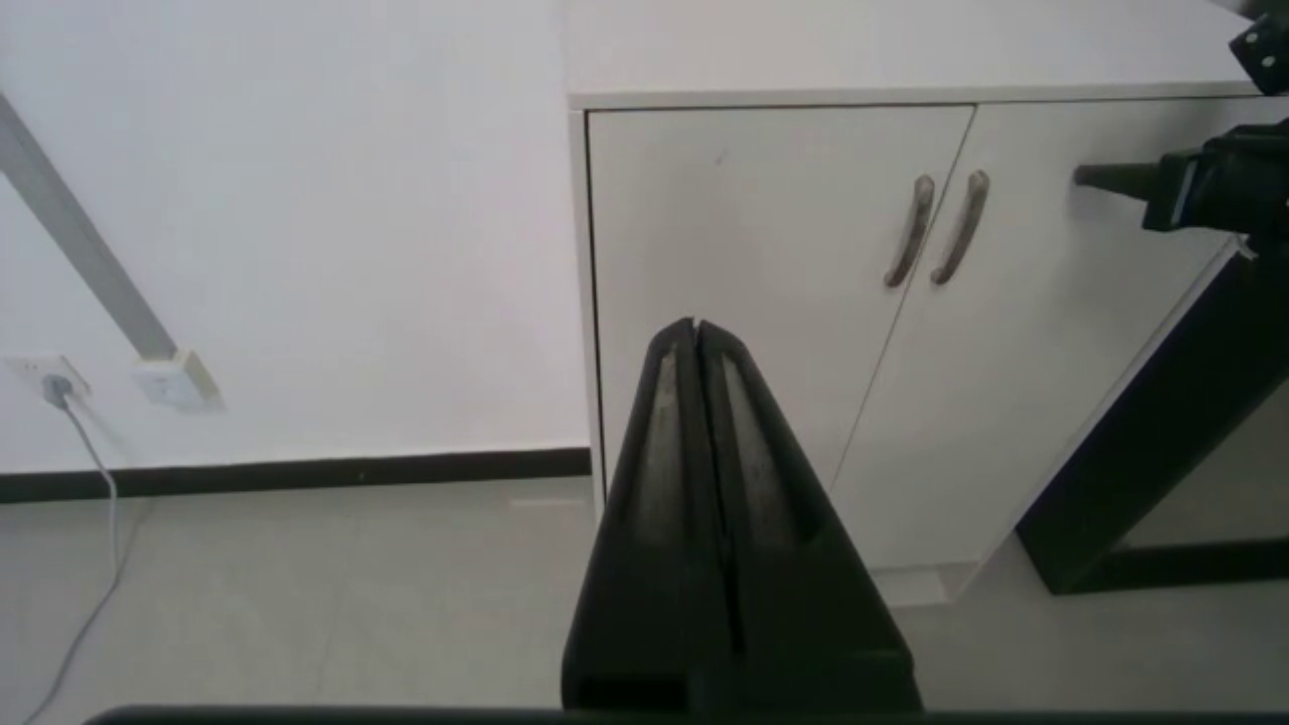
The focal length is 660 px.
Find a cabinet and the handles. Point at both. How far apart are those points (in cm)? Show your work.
Cabinet: pixel (766, 262), depth ≈ 45.4 cm
Handles: pixel (963, 228), depth ≈ 44.3 cm
Gap across the image ≈ 13.3 cm
Depth gap = 45.4 − 44.3 = 1.1 cm
Straight-line distance = √(gap across the image² + depth gap²) = √(13.3² + 1.1²) = 13.3 cm
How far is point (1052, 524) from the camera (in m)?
0.90
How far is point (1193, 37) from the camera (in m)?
0.44
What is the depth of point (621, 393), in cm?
52.8
